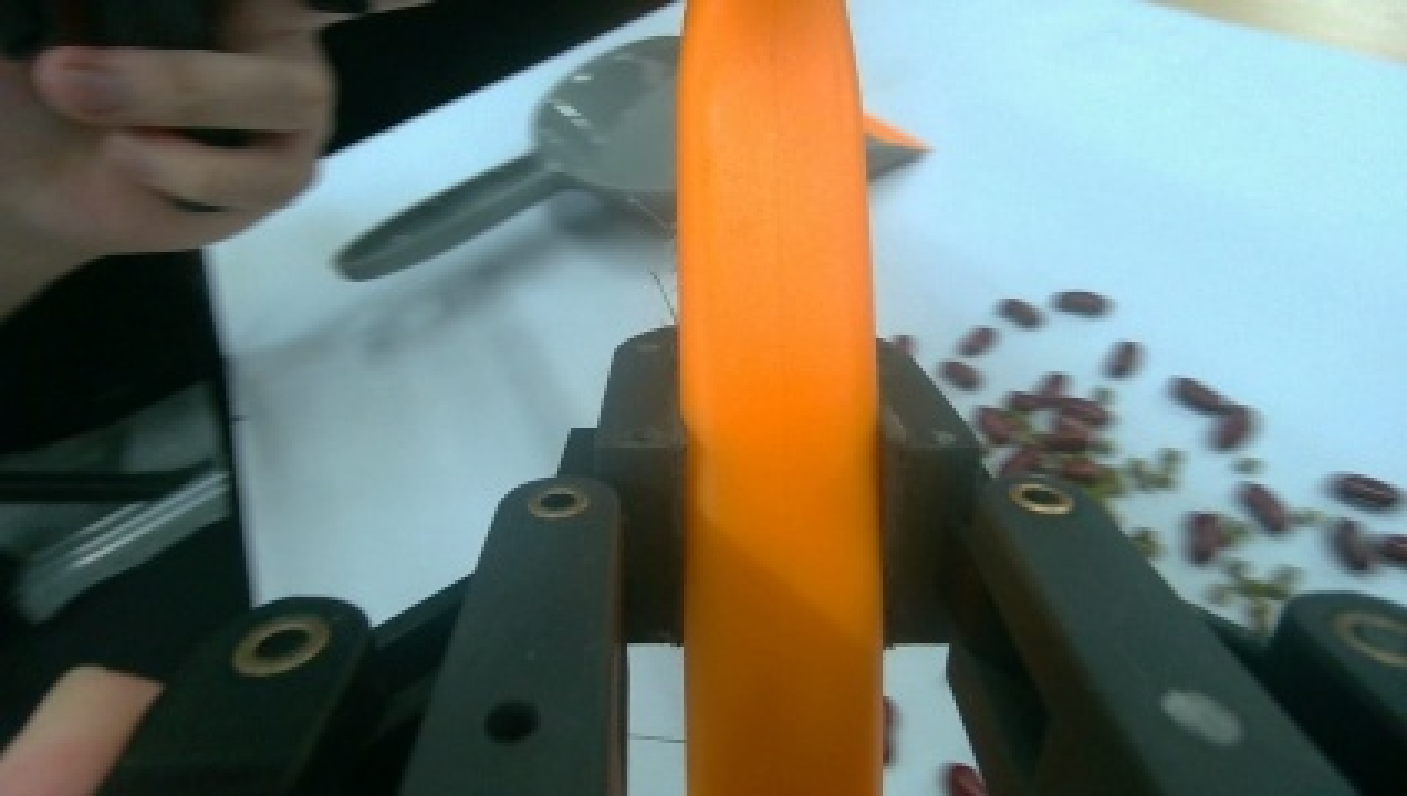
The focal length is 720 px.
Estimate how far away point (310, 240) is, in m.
0.401
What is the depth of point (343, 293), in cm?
36.0
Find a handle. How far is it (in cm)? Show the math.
Position in the image: (462, 210)
Endpoints: (344, 270), (545, 169)
Span in pixels = sqrt((545 - 344)^2 + (270 - 169)^2) = 225 px
Actual span: about 9.9 cm
Depth = focal length * actual span / span in pixels = 720 * 9.9 / 225 = 31.7 cm
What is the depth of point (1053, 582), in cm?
6.2
